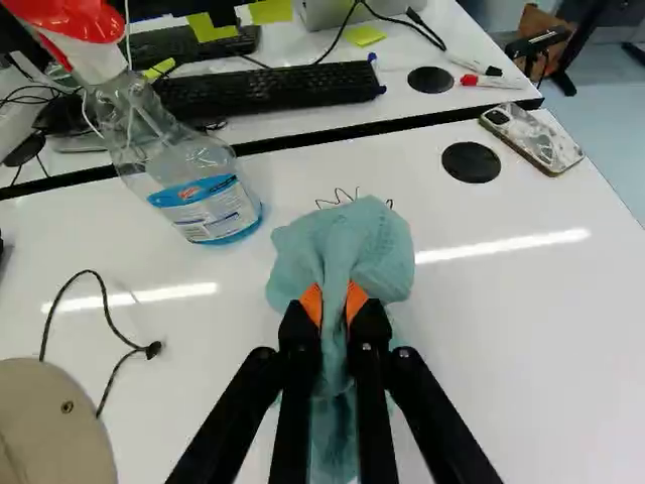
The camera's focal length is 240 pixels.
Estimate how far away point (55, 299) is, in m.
0.320
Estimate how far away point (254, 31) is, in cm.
57.3
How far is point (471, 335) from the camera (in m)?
0.275
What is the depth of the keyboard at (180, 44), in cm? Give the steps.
Physical size ≈ 30.8 cm
Opposite edges: (131, 52), (259, 33)
Apparent size = √((259 − 131)² + (52 − 33)²) = 129 px
Depth = focal length × physical size / apparent size = 240 × 30.8 / 129 = 57.3 cm
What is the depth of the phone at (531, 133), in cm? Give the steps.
Physical size ≈ 15.9 cm
Opposite edges: (497, 107), (572, 165)
Apparent size = √((572 − 497)² + (165 − 107)²) = 95 px
Depth = focal length × physical size / apparent size = 240 × 15.9 / 95 = 40.2 cm
